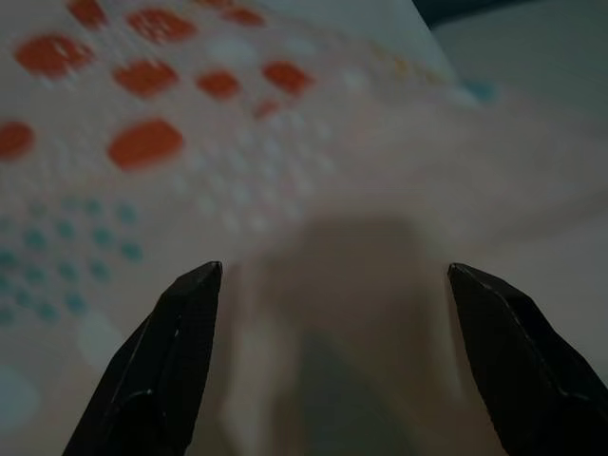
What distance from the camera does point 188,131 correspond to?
166 mm

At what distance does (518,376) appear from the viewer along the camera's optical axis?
0.078 metres

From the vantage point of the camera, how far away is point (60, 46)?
20.0cm

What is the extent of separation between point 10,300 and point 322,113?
13.5 cm

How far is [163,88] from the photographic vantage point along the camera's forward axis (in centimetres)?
18.2

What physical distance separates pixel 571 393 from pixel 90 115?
19.6cm

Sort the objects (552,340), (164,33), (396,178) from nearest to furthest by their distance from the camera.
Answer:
(552,340) < (396,178) < (164,33)

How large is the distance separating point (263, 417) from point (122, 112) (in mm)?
144

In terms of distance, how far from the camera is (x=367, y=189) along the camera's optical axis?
0.475 ft

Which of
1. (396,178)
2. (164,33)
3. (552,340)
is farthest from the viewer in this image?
(164,33)

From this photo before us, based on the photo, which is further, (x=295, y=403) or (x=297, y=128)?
(x=297, y=128)

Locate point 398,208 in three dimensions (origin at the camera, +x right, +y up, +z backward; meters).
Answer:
(0.034, 0.005, -0.138)

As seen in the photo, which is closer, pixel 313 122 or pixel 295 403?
pixel 295 403

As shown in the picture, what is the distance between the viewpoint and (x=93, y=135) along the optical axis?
6.63 inches

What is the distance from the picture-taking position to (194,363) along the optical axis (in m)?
0.085

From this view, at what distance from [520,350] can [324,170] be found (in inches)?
3.74

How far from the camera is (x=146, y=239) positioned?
0.143 m

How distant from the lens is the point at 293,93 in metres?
0.174

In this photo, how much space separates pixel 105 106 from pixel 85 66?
0.111 ft

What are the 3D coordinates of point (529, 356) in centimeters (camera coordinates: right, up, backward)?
(4.3, -2.6, -7.4)

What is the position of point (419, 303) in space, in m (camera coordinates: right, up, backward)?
(0.035, -0.025, -0.118)

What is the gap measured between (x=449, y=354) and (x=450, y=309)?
1.4cm
